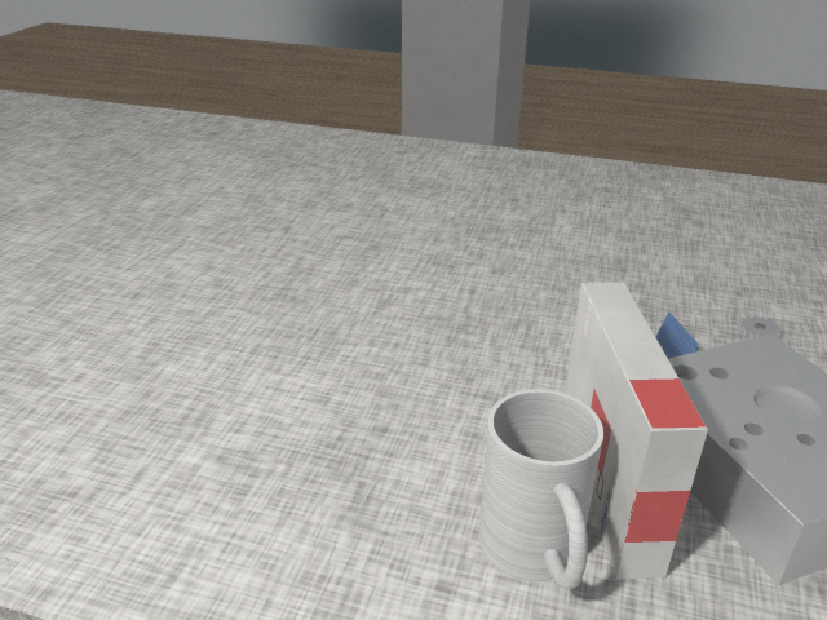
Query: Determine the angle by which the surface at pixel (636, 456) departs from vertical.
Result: 0°
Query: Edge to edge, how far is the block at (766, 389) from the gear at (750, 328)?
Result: 69 millimetres
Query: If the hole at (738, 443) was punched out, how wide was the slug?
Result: 12 millimetres
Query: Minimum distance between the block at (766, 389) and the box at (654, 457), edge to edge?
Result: 18 millimetres
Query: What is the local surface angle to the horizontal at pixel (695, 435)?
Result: 88°
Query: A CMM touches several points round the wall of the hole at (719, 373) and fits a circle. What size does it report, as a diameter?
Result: 14 millimetres
